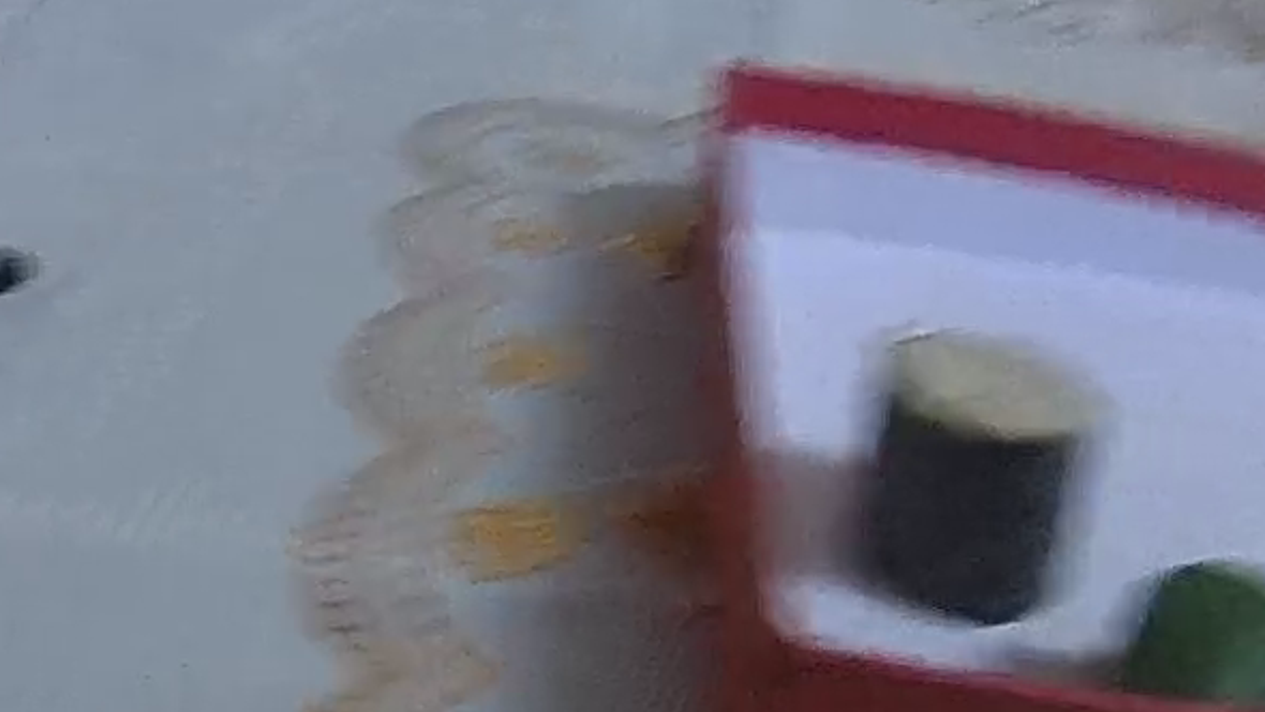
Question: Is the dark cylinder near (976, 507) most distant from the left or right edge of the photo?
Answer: left

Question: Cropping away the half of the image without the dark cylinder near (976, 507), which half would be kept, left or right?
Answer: right

